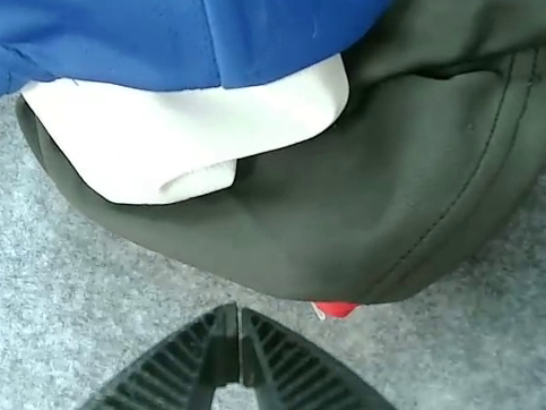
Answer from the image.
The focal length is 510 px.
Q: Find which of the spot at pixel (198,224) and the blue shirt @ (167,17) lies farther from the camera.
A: the spot at pixel (198,224)
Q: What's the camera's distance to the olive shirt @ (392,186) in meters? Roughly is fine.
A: ~0.15 m
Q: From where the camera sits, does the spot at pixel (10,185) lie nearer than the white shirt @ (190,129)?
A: nope
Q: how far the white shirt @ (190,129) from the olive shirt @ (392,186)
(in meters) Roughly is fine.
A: ~0.06 m
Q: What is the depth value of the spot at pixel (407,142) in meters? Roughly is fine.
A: ~0.15 m
